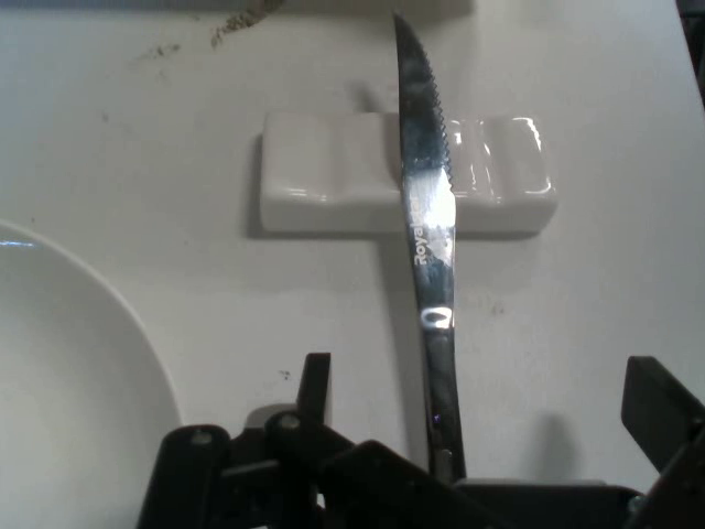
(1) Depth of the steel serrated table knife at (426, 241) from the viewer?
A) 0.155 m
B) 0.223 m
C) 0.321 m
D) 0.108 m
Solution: B)
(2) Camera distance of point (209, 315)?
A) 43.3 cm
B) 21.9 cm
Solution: B)
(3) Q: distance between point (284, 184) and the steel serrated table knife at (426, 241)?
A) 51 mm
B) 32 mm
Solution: A)
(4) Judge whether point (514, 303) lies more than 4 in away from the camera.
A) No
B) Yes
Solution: B)
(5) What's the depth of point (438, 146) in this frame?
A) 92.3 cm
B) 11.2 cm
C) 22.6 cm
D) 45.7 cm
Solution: C)
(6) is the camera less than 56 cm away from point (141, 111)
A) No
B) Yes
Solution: B)
